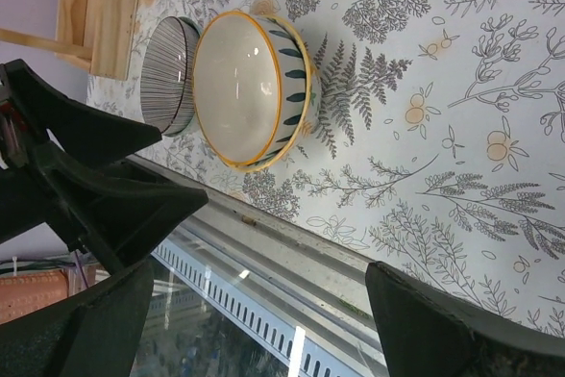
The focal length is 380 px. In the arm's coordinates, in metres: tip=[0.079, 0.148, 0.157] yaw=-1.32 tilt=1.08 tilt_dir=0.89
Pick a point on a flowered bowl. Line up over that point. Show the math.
Flowered bowl: at (250, 73)
Where the gripper would land: (431, 217)
Offset right in the picture ≈ -0.131 m
Offset up in the picture ≈ 0.111 m
Picture right, in the arm's axes = (cos(yaw), sin(yaw)) = (cos(-1.32), sin(-1.32)) = (0.248, -0.969)
Picture up, in the arm's axes = (-sin(yaw), cos(yaw)) = (0.969, 0.248)
Move = offset right × picture right + offset up × picture up = -0.131 × (0.248, -0.969) + 0.111 × (0.969, 0.248) = (0.075, 0.154) m
Goal = tip + move = (0.079, 0.148) + (0.075, 0.154) = (0.154, 0.302) m
Length of the move = √(0.075² + 0.154²) = 0.171 m
Lined up before the move (within 0.02 m)? 0.171 ≥ 0.02, so no
